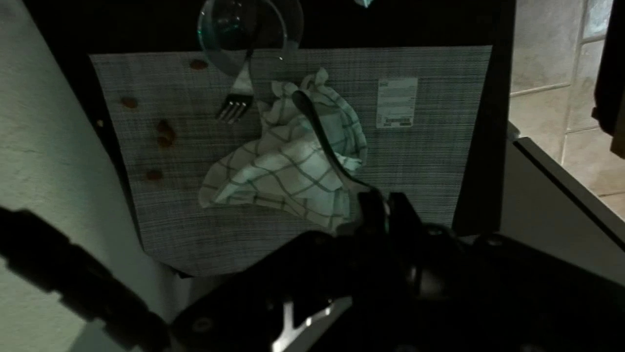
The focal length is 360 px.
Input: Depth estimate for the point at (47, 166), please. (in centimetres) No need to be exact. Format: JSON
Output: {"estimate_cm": 37}
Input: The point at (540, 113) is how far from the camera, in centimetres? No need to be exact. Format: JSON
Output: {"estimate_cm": 118}
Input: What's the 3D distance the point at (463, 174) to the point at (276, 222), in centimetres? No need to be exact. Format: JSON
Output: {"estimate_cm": 26}
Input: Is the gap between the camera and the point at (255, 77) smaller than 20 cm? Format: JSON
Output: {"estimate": false}
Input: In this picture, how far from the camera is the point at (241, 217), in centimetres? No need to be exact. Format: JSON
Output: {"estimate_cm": 51}
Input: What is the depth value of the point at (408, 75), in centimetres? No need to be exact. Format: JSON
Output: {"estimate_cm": 41}
